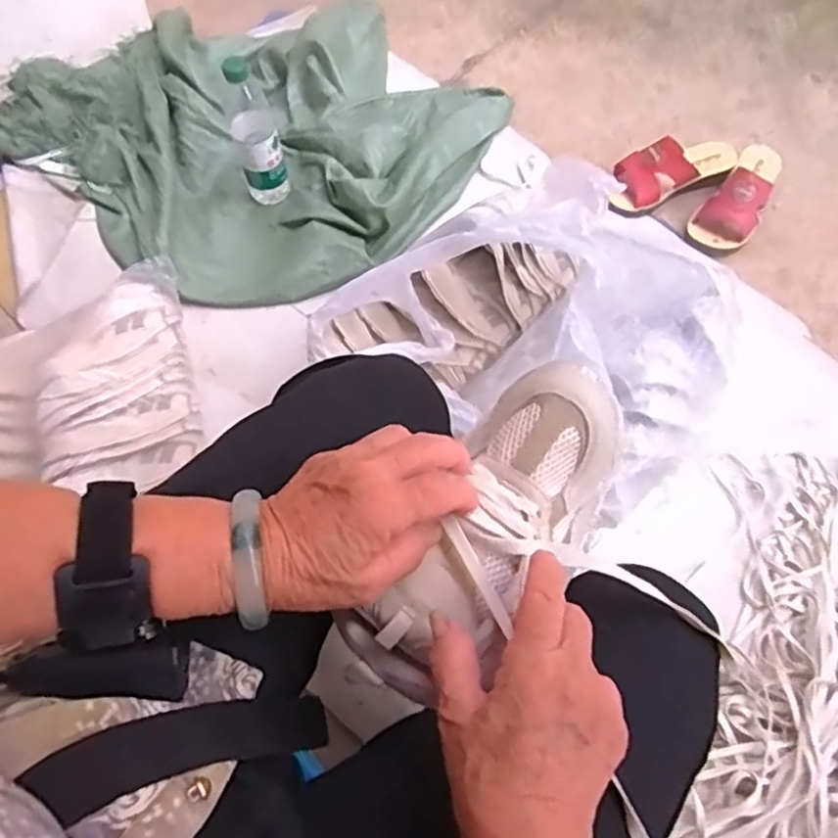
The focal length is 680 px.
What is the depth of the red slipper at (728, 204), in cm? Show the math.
Edge pixels: (777, 153), (703, 247)
Actual span across the line of sight: about 18.0 cm
Apparent span = sqrt((777 - 703)^2 + (247 - 153)^2) = 120 px
Depth = focal length * actual span / apparent span = 680 * 18.0 / 120 = 102.0 cm
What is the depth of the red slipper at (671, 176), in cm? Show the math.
Edge pixels: (610, 207), (731, 145)
Actual span across the line of sight: about 21.1 cm
Apparent span = sqrt((731 - 610)^2 + (207 - 145)^2) = 136 px
Depth = focal length * actual span / apparent span = 680 * 21.1 / 136 = 105.5 cm
